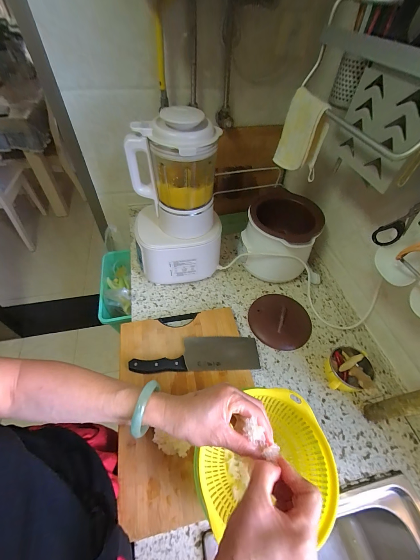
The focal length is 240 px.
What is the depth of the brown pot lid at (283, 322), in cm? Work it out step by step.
Opposite edges: (248, 323), (311, 323)
True size ≈ 17.5 cm
Size in pixels = 311 − 248 = 63 px
Depth = focal length × true size / size in pixels = 240 × 17.5 / 63 = 66.7 cm
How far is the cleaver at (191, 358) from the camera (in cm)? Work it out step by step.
Opposite edges: (128, 362), (259, 356)
True size ≈ 31.1 cm
Size in pixels = √((259 − 128)² + (362 − 356)²) = 131 px
Depth = focal length × true size / size in pixels = 240 × 31.1 / 131 = 57.0 cm
